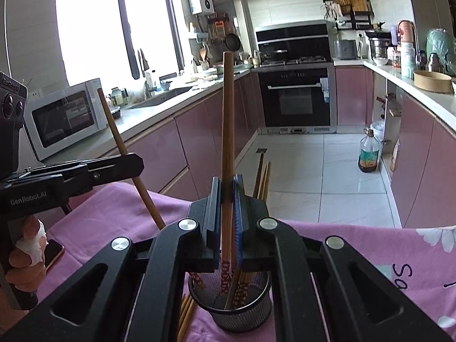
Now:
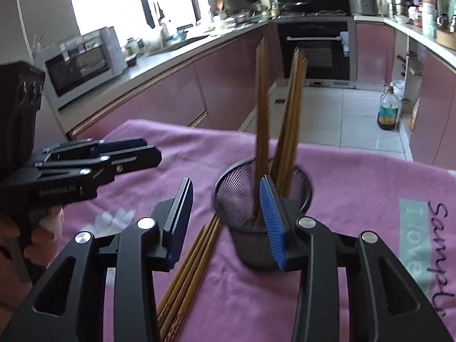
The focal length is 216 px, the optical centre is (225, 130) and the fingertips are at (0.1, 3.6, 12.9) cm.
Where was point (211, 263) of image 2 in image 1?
[192, 325]
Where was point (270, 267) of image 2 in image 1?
[245, 329]
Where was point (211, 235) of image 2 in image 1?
[190, 306]
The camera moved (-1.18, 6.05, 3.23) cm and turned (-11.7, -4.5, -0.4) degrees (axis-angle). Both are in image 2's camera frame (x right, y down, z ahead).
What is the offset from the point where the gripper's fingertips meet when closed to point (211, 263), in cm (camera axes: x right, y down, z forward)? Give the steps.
Match in image 1: (192, 325)
Lens distortion: too large to triangulate
Estimated depth ≈ 21.5 cm
Right of the camera ≈ -1.6 cm
Down from the camera ≈ 15.5 cm
From the fingertips = (right, down, depth) - fingertips = (-1.6, 15.5, 21.5) - (0.1, 3.6, 12.9) = (-1.7, 11.9, 8.6) cm
Between the fingers? no
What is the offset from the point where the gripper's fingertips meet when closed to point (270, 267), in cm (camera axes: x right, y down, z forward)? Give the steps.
Match in image 1: (245, 329)
Lens distortion: too large to triangulate
Estimated depth ≈ 18.9 cm
Right of the camera ≈ 4.8 cm
Down from the camera ≈ 14.3 cm
From the fingertips = (right, down, depth) - fingertips = (4.8, 14.3, 18.9) - (0.1, 3.6, 12.9) = (4.7, 10.7, 6.0) cm
Between the fingers? no
